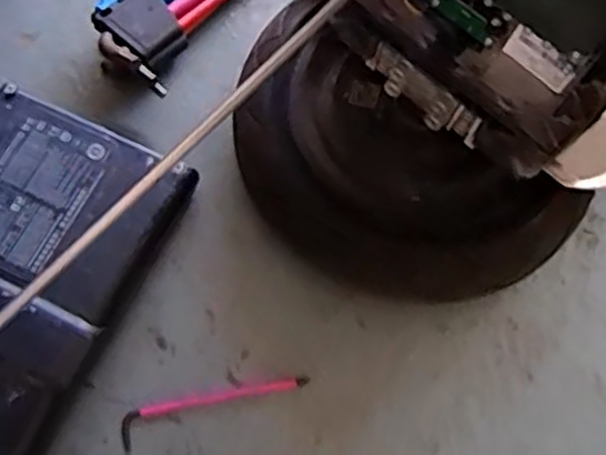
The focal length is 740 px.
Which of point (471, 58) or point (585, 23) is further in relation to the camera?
point (471, 58)

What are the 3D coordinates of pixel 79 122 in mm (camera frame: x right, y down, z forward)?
(-159, -74, 513)

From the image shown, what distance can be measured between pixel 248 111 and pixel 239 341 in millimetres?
155

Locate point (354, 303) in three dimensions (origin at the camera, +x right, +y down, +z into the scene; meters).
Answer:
(0.035, 0.052, 0.511)

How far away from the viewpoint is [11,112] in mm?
505

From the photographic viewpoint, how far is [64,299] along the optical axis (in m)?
0.46

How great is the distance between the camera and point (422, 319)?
51.1cm

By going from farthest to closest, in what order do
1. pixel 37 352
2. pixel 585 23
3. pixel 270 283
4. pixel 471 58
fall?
pixel 270 283
pixel 37 352
pixel 471 58
pixel 585 23

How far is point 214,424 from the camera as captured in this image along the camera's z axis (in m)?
0.48

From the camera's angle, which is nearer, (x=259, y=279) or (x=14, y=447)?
(x=14, y=447)

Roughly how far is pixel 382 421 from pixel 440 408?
38mm

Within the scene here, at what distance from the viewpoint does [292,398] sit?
49.2cm

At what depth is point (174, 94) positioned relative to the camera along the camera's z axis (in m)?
0.56

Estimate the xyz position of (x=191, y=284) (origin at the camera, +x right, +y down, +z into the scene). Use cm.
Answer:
(-7.8, 4.0, 51.1)

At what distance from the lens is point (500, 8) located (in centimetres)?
37.2

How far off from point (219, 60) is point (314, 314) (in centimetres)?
21.2

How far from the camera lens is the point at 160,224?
49.0 cm

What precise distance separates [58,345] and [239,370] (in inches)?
4.68

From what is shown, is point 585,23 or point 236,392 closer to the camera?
point 585,23

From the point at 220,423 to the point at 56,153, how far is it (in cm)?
21.3

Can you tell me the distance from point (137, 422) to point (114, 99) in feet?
0.78

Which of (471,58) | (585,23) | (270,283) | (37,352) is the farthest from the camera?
(270,283)

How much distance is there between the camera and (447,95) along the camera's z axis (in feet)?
1.42
